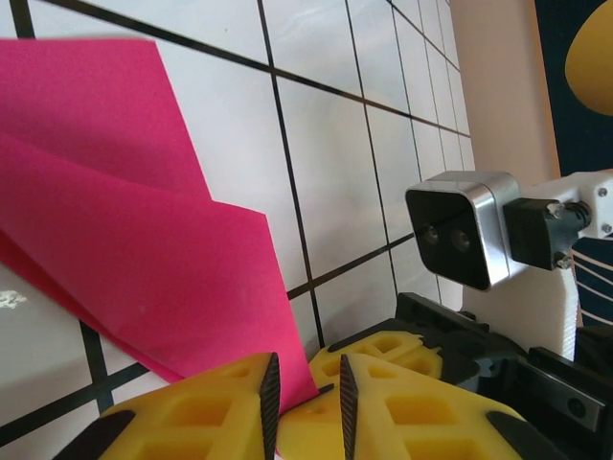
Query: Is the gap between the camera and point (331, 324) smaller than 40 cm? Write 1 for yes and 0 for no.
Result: 1
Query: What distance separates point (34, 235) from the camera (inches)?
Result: 3.4 in
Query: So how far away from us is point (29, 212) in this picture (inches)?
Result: 3.3 in
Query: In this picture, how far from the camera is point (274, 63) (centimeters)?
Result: 17.4 cm
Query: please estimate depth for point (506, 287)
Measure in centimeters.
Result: 15.2 cm
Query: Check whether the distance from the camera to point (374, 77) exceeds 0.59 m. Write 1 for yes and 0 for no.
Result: 0
